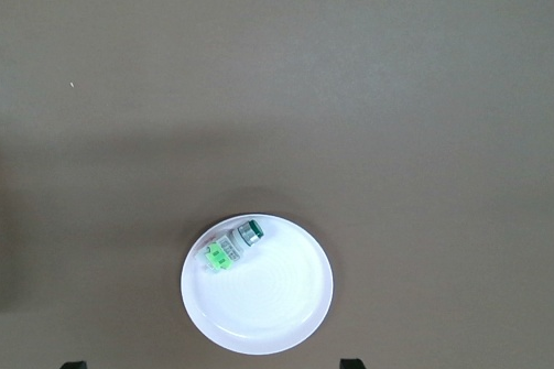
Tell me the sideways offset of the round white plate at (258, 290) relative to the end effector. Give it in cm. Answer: Looks like 3.4 centimeters to the right.
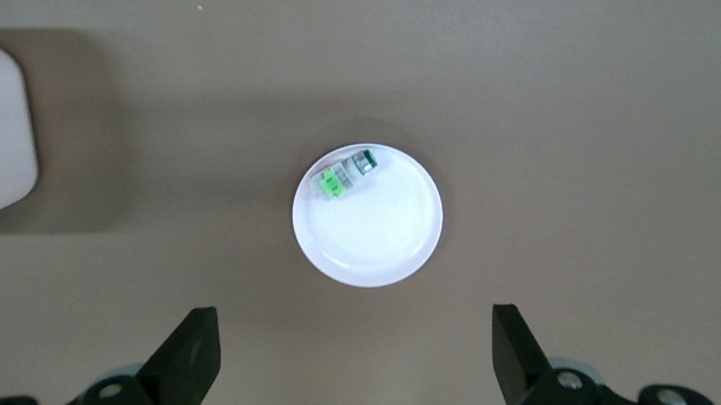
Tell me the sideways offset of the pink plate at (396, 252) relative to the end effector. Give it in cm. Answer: Looks like 2.7 centimeters to the right.
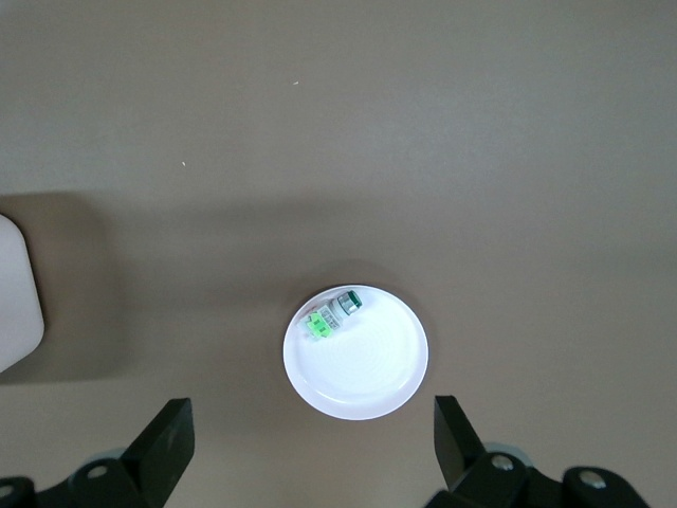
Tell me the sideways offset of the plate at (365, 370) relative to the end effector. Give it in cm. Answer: Looks like 4.7 centimeters to the right.
